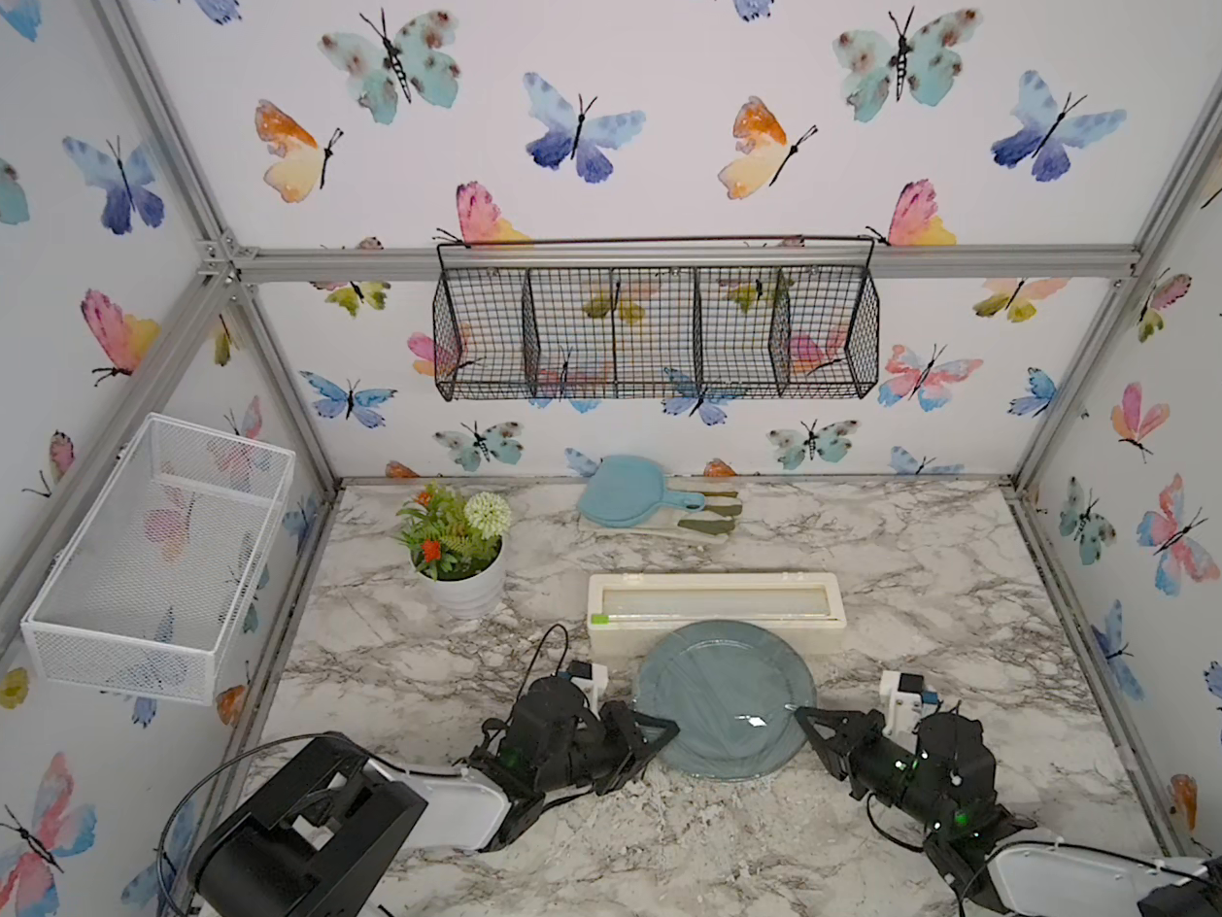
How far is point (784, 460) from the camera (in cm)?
125.6
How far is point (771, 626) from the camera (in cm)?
95.9
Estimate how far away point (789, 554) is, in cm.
114.0
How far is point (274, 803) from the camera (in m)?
0.47
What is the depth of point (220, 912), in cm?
45.4
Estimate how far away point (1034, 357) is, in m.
1.08
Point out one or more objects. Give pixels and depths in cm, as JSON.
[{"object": "white pot with plant", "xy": [456, 547], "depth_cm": 94.9}]
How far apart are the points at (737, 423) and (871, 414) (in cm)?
21.4
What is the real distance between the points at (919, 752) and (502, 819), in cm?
39.2
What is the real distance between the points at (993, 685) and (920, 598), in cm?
15.7
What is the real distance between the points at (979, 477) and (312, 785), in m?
1.15
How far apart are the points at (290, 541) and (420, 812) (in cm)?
82.8
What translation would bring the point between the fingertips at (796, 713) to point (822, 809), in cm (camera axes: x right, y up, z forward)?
3.7, -12.2, 2.7
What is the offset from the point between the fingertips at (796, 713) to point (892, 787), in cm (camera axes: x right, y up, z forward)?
7.4, -5.0, -11.3
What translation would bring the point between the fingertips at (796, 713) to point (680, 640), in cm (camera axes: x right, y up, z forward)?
-13.1, 7.6, 7.9
